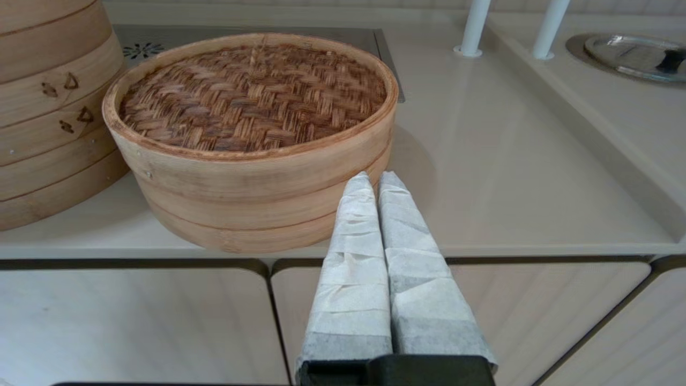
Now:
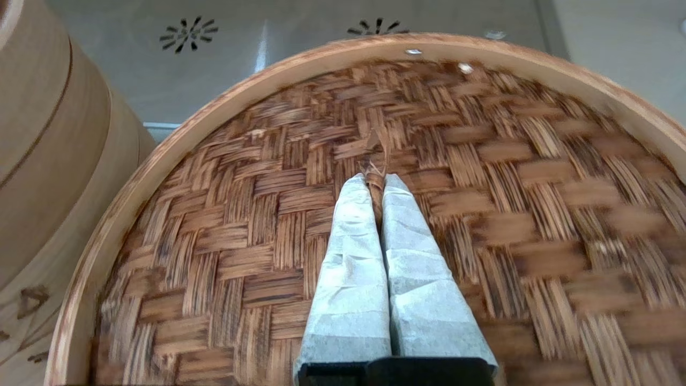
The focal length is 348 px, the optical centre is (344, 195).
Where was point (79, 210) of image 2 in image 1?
[99, 46]
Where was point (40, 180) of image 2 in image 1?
[86, 16]
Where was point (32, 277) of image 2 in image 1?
[74, 68]
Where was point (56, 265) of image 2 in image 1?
[85, 69]
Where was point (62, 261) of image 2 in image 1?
[88, 69]
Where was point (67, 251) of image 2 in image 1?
[91, 64]
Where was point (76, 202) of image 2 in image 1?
[99, 41]
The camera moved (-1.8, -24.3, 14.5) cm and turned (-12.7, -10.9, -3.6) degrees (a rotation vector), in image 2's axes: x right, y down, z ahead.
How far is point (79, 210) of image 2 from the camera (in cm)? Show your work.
Same point in image 1: (99, 46)
Lens distortion: small
With the camera's turn undone = (99, 46) rotated by (12.7, 10.9, 3.6) degrees = (176, -47)
Shift in y = -47 - 210 = -257 px
Pixels from centre = -47 - 195 = -242 px
Depth = (focal length · move down - pixels from centre · move ahead) / shift = (348 · (-24.3) - (-242) · 14.5) / (-257) = (-8456.4 - (-3509)) / (-257) = -4947.4 / (-257) = 19.3 cm
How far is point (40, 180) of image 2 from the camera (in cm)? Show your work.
Same point in image 1: (86, 16)
Lens distortion: small
With the camera's turn undone = (86, 16) rotated by (12.7, 10.9, 3.6) degrees = (162, -81)
Shift in y = -81 - 180 = -261 px
Pixels from centre = -81 - 195 = -276 px
Depth = (focal length · move down - pixels from centre · move ahead) / shift = (348 · (-24.3) - (-276) · 14.5) / (-261) = (-8456.4 - (-4002)) / (-261) = -4454.4 / (-261) = 17.1 cm
